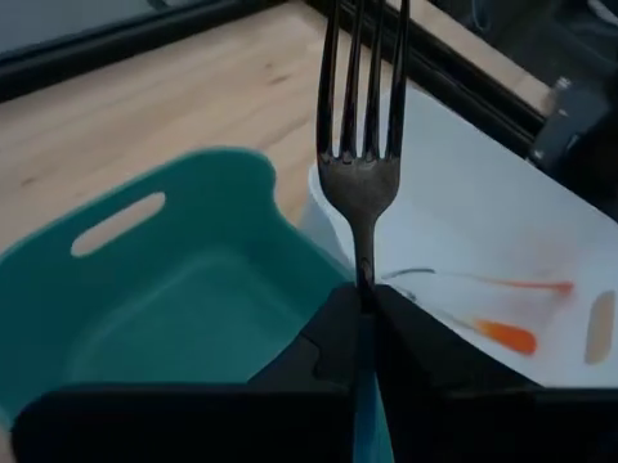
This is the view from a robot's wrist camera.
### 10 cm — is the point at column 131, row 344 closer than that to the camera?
Nope.

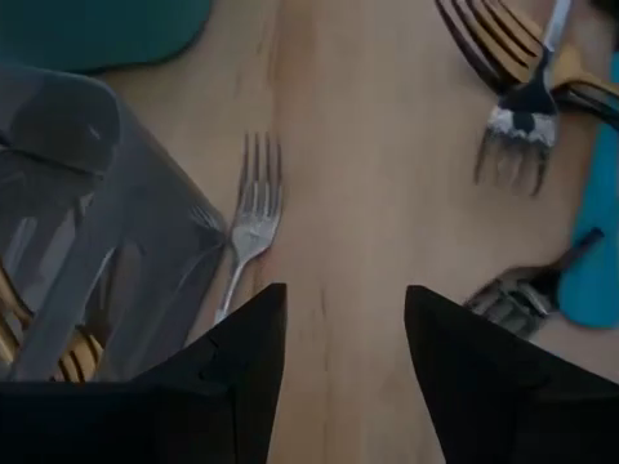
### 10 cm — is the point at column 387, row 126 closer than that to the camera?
Nope.

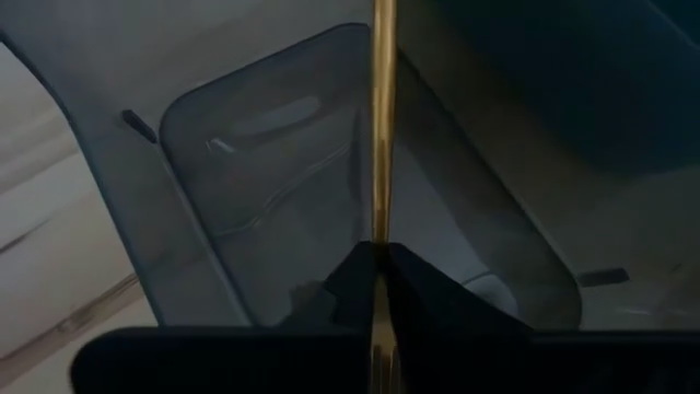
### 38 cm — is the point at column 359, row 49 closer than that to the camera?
Yep.

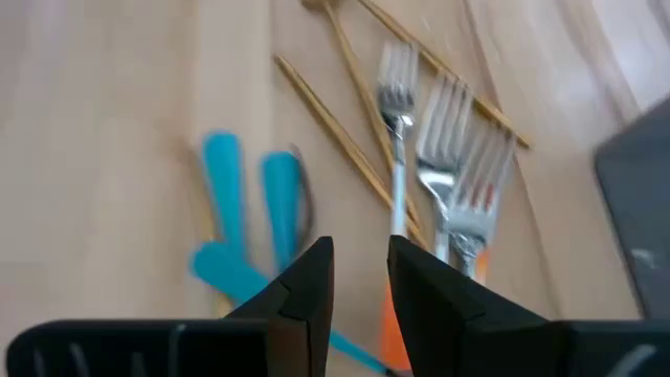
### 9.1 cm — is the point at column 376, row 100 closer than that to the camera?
Nope.

